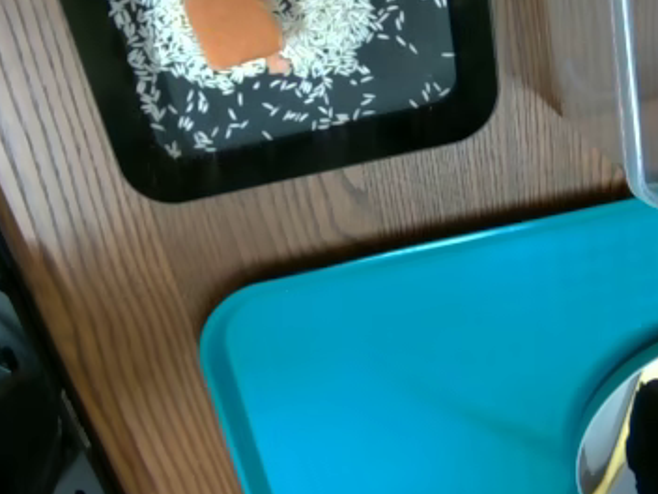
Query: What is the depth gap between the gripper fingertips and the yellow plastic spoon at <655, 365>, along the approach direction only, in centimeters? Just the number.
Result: 23.7
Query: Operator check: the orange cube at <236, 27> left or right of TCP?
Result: left
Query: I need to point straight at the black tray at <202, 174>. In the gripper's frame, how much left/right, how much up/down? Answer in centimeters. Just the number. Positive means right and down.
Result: [-7.6, 6.5]
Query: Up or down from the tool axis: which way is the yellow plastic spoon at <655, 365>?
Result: down
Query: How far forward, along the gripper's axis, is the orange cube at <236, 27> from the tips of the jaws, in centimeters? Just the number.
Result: 21.5
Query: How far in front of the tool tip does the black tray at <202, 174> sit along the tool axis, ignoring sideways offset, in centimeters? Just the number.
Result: 22.4
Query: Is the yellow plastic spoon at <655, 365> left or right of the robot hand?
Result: right
